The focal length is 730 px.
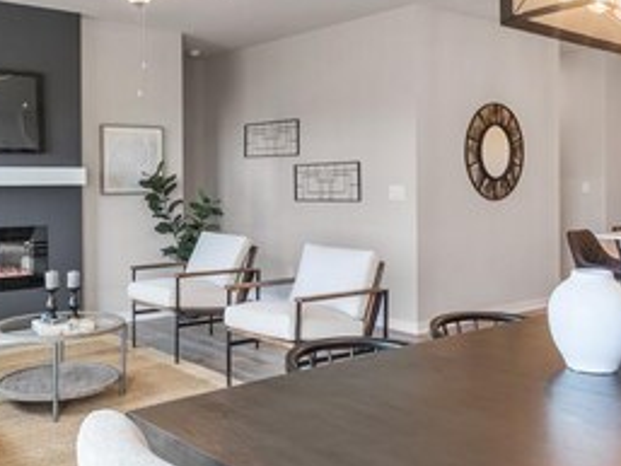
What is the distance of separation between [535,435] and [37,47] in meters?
5.17

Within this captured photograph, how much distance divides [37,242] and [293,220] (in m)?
2.35

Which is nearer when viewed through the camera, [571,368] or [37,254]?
[571,368]

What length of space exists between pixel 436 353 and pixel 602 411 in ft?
1.93

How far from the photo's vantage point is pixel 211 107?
781 centimetres

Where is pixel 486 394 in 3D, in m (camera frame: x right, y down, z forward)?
(0.39, 0.36, 1.67)

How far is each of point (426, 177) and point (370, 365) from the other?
406 cm

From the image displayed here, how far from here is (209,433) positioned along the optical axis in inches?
55.3

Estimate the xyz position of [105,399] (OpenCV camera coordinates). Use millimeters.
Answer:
(-1141, 911, 4013)

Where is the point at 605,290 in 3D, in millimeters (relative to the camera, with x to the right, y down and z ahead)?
(725, 138, 1851)

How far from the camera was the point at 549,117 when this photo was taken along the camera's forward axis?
6914 mm

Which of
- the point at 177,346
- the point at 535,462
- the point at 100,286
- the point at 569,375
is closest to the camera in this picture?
the point at 535,462

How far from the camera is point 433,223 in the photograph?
592 cm

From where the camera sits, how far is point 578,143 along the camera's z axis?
791cm

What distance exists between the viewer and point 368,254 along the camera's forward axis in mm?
4490

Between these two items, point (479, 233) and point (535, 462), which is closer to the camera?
point (535, 462)

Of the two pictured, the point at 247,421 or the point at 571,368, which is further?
the point at 571,368

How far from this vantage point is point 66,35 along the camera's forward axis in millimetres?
5643

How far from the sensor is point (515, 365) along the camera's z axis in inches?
76.2

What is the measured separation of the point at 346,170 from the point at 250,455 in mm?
5143

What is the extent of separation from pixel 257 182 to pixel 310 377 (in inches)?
218

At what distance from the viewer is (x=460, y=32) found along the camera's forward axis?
6068 millimetres

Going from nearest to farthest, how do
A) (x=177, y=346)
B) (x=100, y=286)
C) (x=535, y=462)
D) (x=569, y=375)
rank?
(x=535, y=462)
(x=569, y=375)
(x=177, y=346)
(x=100, y=286)
